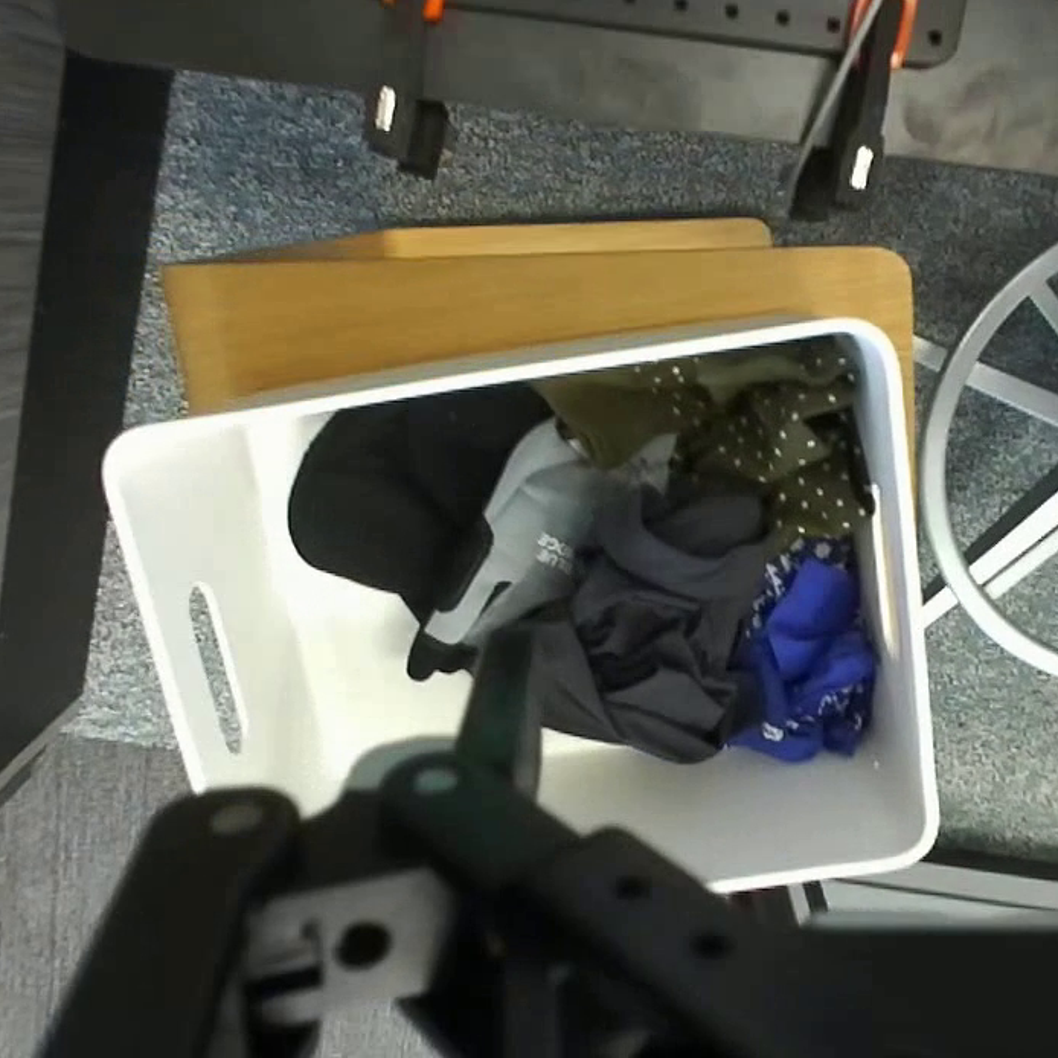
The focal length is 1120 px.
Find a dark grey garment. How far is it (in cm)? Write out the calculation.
Pixel: (638, 682)
Opposite edges: (635, 747), (664, 496)
Span in pixels = sqrt((664 - 635)**2 + (747 - 496)**2) = 253 px
True span ~ 14.7 cm
Depth = focal length * true span / span in pixels = 1120 * 14.7 / 253 = 65.1 cm
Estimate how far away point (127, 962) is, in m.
0.088
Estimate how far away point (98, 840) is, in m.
1.559
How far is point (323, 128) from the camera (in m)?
1.288
